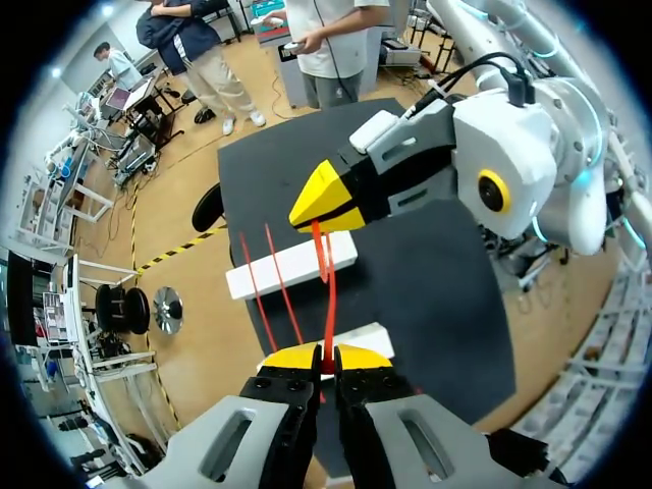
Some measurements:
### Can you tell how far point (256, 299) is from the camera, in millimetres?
Approx. 526 millimetres

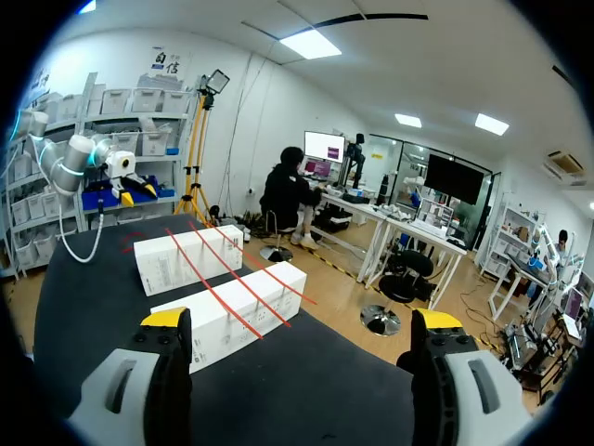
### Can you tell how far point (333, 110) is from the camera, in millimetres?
Approx. 3866 millimetres

